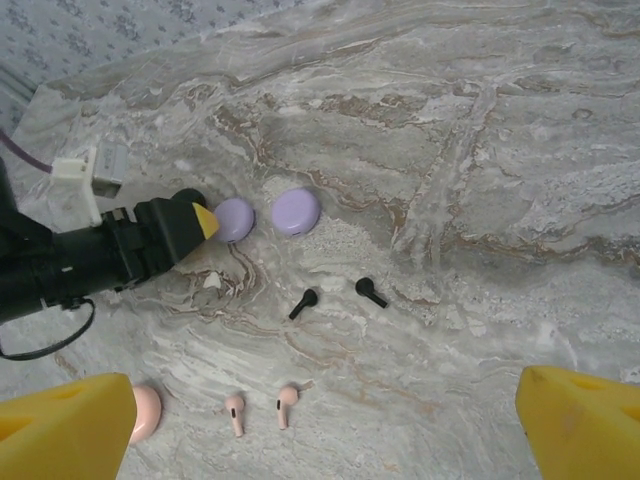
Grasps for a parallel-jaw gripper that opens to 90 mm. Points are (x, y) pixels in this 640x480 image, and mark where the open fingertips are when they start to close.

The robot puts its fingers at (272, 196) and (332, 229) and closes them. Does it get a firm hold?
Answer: Yes

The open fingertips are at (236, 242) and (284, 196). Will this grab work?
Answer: No

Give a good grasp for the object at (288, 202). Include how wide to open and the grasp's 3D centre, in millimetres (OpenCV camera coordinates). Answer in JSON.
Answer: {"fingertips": [[272, 239], [324, 192]], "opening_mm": 70, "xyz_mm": [-24, -24, 393]}

